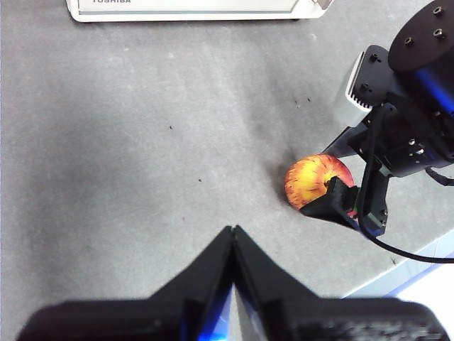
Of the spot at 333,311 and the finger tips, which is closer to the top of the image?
the finger tips
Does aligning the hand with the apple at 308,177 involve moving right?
yes
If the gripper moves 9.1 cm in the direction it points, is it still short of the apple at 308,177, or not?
yes
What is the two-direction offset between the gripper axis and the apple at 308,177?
8.2 cm to the right / 6.0 cm down
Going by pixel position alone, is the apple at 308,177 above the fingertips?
yes
